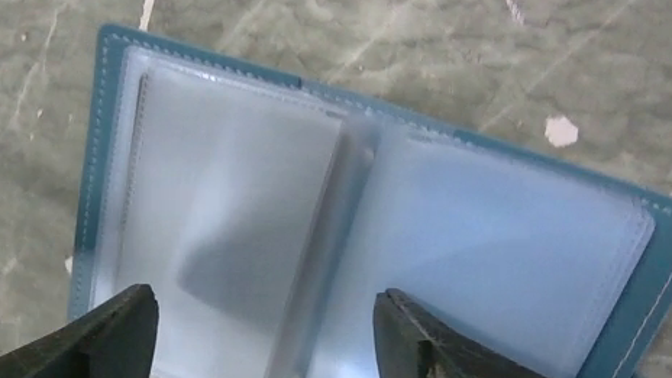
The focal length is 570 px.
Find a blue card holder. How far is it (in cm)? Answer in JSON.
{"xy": [270, 197], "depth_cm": 14.9}
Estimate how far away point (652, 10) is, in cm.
12.1
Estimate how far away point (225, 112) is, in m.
0.148
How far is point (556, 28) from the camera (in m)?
0.128
